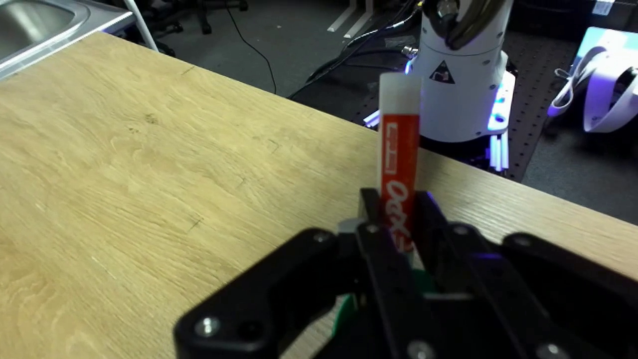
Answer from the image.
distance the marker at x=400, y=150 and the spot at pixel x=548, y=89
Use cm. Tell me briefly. It's about 63.7 cm.
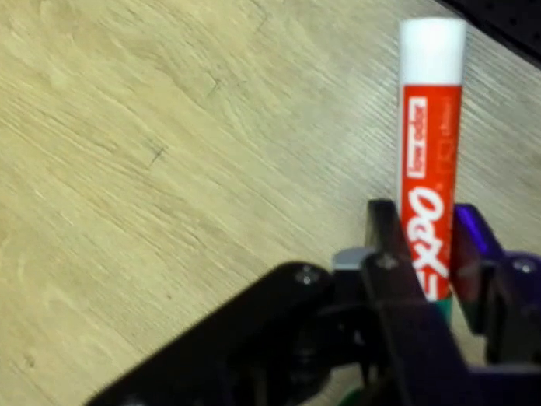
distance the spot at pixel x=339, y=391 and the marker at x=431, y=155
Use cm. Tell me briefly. It's about 25.7 cm.
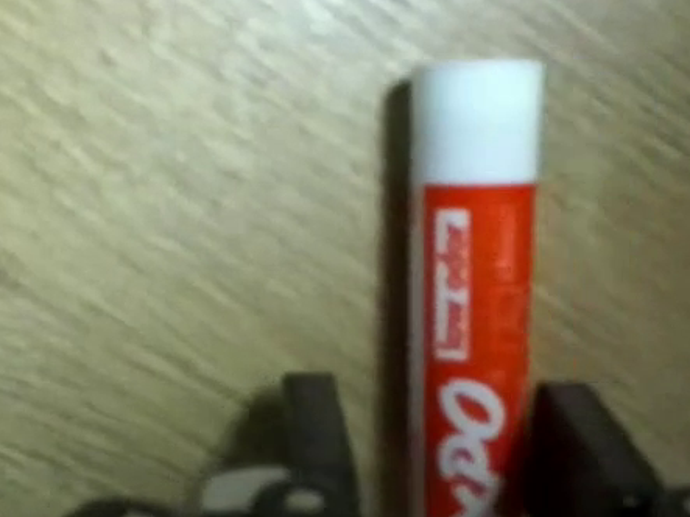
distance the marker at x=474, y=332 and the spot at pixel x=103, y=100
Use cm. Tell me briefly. It's about 6.7 cm.
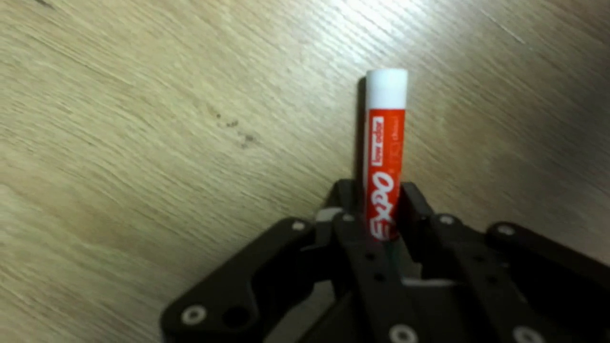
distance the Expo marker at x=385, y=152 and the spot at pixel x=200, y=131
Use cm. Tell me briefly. It's about 9.0 cm.
